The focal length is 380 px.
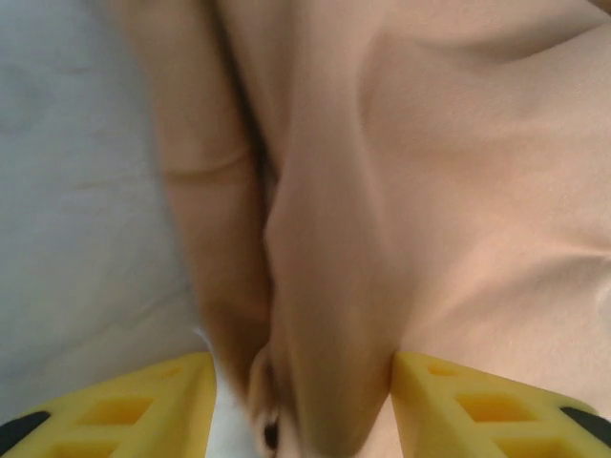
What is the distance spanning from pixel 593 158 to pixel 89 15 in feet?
0.431

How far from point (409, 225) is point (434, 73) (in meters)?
0.037

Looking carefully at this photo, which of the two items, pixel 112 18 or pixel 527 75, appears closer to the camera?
pixel 112 18

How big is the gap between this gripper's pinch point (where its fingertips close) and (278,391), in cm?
0.9

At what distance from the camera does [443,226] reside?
102 mm

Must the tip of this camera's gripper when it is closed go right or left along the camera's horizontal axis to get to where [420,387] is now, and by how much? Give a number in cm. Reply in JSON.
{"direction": "right", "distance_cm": 2.3}

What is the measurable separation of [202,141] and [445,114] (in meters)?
0.058

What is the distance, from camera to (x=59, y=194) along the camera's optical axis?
0.216 ft

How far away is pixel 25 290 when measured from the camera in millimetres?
68

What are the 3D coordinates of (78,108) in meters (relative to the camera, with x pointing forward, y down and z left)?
(0.064, -0.021, 0.038)

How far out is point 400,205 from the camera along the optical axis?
9.5 centimetres

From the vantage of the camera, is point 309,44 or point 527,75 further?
point 527,75

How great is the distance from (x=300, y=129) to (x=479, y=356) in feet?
0.310

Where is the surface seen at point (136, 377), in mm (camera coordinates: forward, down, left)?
(76, 30, 33)

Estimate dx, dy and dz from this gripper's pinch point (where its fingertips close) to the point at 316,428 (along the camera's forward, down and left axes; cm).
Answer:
(-0.1, 1.4, -0.3)

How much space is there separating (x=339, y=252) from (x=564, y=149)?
0.249 feet

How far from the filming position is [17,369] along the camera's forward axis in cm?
7.1

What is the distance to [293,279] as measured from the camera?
0.084m

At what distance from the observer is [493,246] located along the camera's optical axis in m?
0.112

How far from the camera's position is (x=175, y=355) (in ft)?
0.286

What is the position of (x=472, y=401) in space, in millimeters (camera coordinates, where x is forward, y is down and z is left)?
(71, 33, -33)

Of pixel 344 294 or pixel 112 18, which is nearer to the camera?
pixel 112 18

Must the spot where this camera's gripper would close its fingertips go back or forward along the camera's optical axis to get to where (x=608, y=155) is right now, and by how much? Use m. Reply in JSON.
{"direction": "forward", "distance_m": 0.018}

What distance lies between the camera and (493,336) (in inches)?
4.72

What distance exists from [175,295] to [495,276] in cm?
9.4
